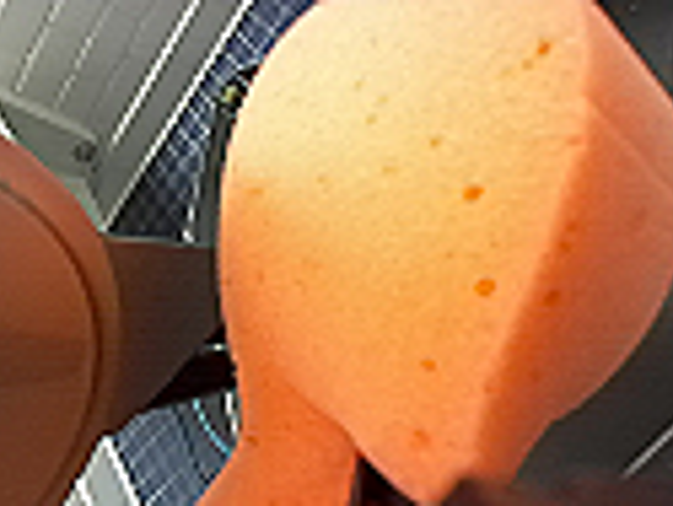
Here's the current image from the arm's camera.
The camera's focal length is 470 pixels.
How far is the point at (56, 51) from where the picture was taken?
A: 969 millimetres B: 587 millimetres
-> A
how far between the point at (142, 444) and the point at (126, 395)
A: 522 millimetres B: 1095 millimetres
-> B
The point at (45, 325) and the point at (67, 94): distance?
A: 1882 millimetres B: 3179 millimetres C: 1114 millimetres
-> C
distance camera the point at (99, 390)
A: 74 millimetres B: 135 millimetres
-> B
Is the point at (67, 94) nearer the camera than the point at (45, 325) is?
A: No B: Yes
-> A
